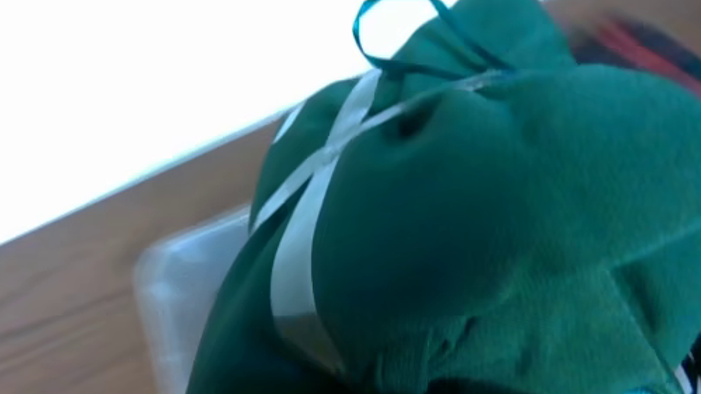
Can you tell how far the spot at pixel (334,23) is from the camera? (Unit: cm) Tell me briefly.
That's 55.7 cm.
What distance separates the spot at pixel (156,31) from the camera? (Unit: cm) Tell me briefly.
Maybe 45.2 cm.
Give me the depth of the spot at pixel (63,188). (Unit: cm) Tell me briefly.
It's 52.0 cm away.
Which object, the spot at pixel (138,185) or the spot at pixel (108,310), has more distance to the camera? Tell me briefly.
The spot at pixel (138,185) is further away.
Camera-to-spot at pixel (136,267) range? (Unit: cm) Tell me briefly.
About 48.8 cm.
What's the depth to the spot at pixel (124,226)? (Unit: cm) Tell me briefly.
Approximately 51.6 cm.
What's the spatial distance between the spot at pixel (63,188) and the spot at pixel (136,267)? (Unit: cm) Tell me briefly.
It comes to 12.8 cm.
